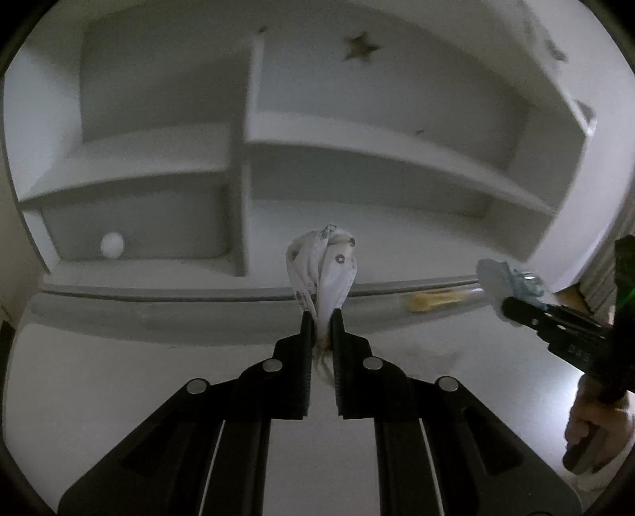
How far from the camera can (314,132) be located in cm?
22.9

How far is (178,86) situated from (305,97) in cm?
17.2

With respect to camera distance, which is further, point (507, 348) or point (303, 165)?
point (303, 165)

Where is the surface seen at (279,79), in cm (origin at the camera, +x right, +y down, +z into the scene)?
(-5.1, -24.0, 24.1)

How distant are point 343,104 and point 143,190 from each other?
0.271 meters

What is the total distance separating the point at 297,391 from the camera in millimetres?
71

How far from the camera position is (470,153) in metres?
0.363

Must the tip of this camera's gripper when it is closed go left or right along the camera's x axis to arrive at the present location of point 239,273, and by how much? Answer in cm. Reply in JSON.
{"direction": "left", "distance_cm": 8.2}

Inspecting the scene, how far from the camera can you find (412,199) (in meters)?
0.395

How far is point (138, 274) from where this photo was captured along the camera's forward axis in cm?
21.6

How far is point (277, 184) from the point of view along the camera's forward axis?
0.344m

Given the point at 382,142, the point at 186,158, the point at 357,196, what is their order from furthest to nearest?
the point at 357,196 → the point at 382,142 → the point at 186,158

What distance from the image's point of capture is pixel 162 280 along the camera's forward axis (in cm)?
21.8

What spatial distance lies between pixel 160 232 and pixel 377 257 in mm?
263

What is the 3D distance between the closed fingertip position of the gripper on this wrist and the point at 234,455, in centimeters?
9.1

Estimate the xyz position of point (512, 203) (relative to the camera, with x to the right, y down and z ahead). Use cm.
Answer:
(38.3, -12.9, 36.1)

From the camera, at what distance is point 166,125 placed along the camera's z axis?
242 millimetres

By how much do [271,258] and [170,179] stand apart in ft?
0.454

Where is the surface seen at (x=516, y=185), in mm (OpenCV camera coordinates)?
(387, -164, 346)

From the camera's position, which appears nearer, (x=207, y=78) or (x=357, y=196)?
(x=207, y=78)

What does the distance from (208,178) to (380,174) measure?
0.258m

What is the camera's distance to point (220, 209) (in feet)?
0.757

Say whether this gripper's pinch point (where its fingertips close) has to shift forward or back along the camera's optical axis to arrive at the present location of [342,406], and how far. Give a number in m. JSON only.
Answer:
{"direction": "back", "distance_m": 0.062}

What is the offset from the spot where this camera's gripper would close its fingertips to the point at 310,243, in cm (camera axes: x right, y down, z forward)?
(-0.5, -4.9, 0.4)

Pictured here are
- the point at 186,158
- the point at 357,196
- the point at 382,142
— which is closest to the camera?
the point at 186,158

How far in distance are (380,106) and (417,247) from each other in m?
0.214
